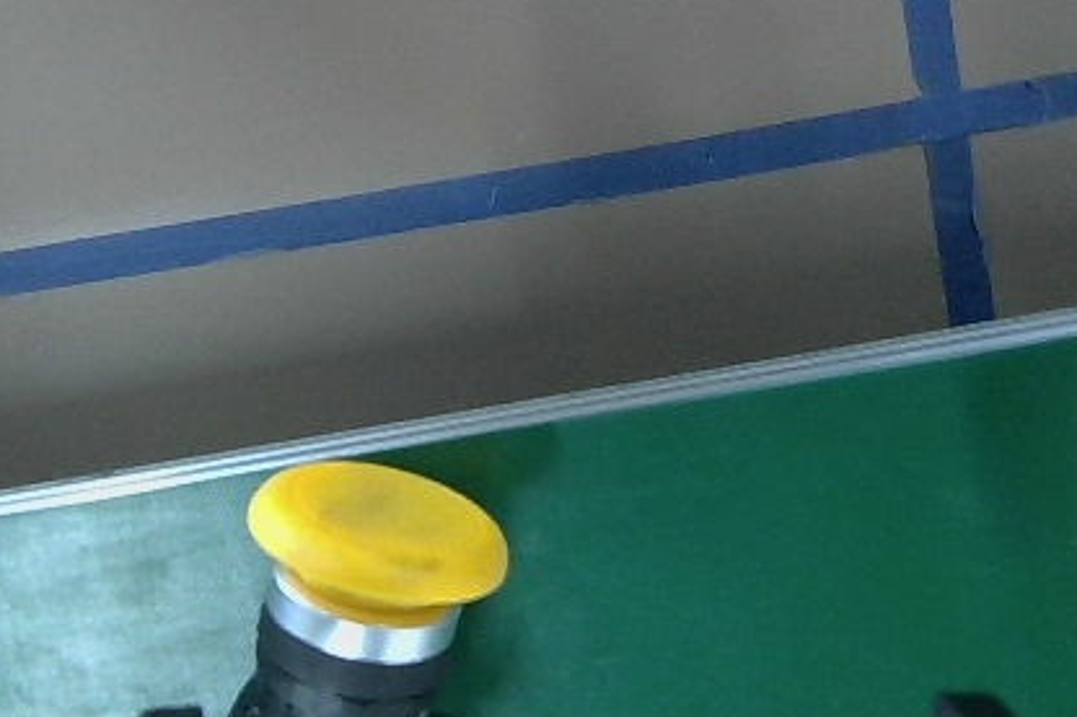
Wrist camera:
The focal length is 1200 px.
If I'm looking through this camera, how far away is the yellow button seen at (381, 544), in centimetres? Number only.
19.7

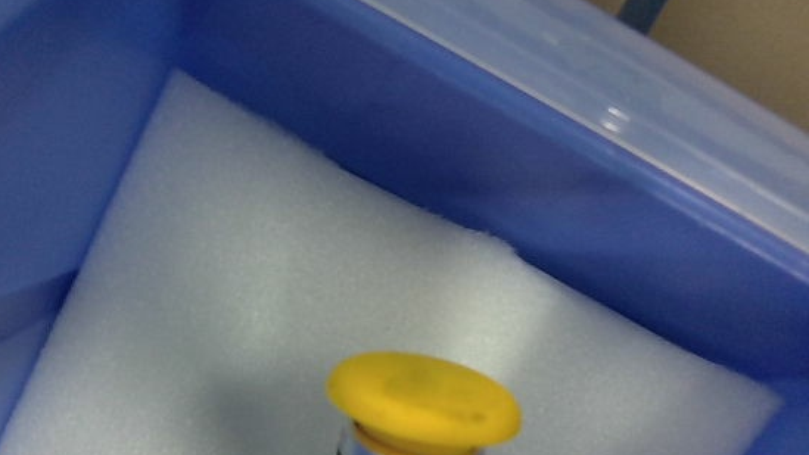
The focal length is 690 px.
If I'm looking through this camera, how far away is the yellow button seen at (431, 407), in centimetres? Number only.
13.4

